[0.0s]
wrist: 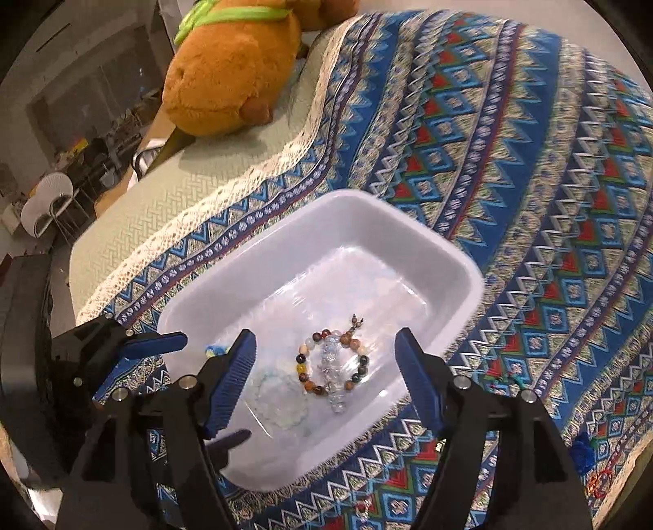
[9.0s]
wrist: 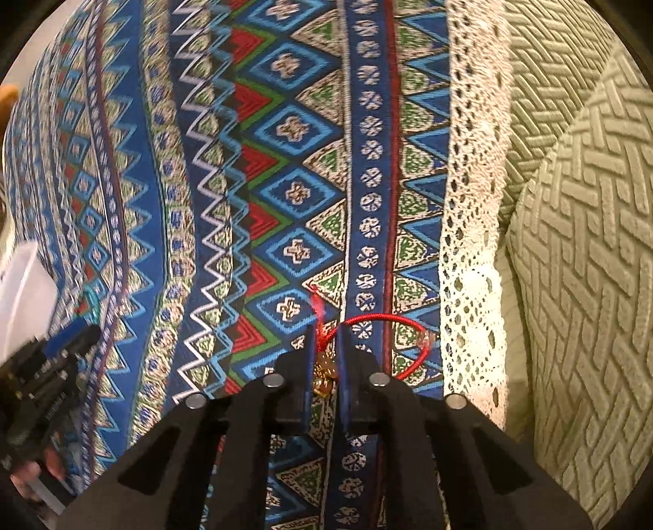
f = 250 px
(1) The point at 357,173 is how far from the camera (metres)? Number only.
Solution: 0.121
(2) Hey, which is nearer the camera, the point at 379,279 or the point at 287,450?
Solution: point at 287,450
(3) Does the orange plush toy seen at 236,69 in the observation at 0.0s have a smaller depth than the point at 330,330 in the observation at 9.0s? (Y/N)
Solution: N.
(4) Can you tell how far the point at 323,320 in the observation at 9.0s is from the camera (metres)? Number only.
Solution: 0.128
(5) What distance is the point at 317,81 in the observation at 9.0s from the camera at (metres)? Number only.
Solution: 0.097
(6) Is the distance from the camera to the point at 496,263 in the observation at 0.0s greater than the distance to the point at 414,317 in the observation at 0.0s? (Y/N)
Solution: N.
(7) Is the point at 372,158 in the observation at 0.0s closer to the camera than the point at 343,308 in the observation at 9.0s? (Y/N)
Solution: N.
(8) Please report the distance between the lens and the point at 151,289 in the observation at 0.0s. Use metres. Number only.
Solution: 0.274
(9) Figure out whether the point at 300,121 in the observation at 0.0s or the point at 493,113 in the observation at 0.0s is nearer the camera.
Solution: point at 493,113 in the observation at 0.0s
